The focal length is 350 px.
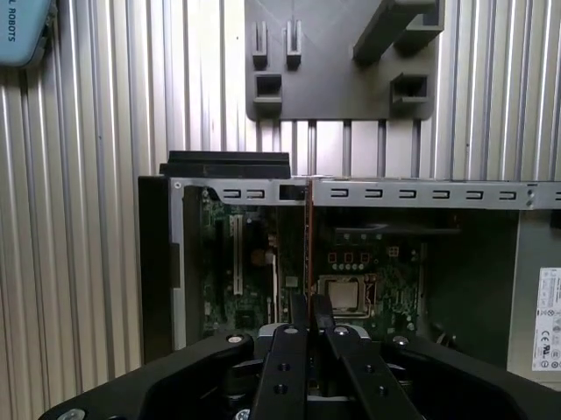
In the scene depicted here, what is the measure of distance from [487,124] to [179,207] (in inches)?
13.83

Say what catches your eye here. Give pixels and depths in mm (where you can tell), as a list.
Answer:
- ram (307,246)
- motherboard (255,263): 381 mm

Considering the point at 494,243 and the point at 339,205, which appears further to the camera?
the point at 494,243

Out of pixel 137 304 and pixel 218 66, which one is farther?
pixel 137 304

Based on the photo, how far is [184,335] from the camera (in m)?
0.24

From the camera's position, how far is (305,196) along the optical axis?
8.76 inches

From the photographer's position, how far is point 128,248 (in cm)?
39.5

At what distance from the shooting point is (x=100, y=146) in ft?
1.26

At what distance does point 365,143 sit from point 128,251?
0.968ft

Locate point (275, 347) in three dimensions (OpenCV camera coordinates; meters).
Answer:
(-0.002, 0.041, 0.106)

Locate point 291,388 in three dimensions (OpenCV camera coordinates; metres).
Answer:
(0.002, 0.042, 0.083)

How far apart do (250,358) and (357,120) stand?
0.32 m

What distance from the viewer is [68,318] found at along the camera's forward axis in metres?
0.40

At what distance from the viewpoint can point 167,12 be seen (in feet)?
1.21

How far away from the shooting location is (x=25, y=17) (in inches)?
13.03

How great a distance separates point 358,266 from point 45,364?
390 mm

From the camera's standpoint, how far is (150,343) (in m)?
0.23

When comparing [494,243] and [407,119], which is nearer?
[494,243]
